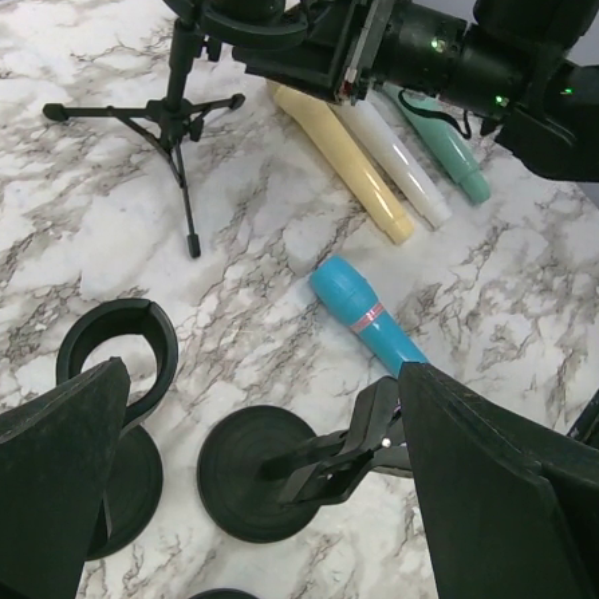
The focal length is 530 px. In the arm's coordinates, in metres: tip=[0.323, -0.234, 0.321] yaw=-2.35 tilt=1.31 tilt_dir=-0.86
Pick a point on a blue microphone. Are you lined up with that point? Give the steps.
Blue microphone: at (341, 287)
Going straight down, the gripper lands at: (164, 485)
Gap right in the image ≈ 0.137 m
Gap up in the image ≈ 0.172 m
Image right, in the arm's axes = (cos(yaw), sin(yaw)) = (cos(-2.35), sin(-2.35)) = (-0.703, -0.711)
Image up, in the arm's axes = (-sin(yaw), cos(yaw)) = (0.711, -0.703)
Move = gap right · image right + gap up · image up = 0.137 · (-0.703, -0.711) + 0.172 · (0.711, -0.703) = (0.026, -0.218) m
Target = tip + move = (0.323, -0.234) + (0.026, -0.218) = (0.349, -0.452) m
Distance to move = √(0.026² + (-0.218)²) = 0.220 m
Lined up (within 0.02 m)? 0.220 ≥ 0.02, so no
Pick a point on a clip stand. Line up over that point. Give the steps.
Clip stand: at (265, 472)
Going straight down, the gripper lands at: (164, 485)
Gap right in the image ≈ 0.077 m
Gap up in the image ≈ 0.010 m
Image right, in the arm's axes = (cos(yaw), sin(yaw)) = (cos(-2.35), sin(-2.35)) = (-0.703, -0.711)
Image up, in the arm's axes = (-sin(yaw), cos(yaw)) = (0.711, -0.703)
Move = gap right · image right + gap up · image up = 0.077 · (-0.703, -0.711) + 0.010 · (0.711, -0.703) = (-0.047, -0.062) m
Target = tip + move = (0.323, -0.234) + (-0.047, -0.062) = (0.276, -0.296) m
Distance to move = √((-0.047)² + (-0.062)²) = 0.078 m
Already lined up (within 0.02 m)? 0.078 ≥ 0.02, so no
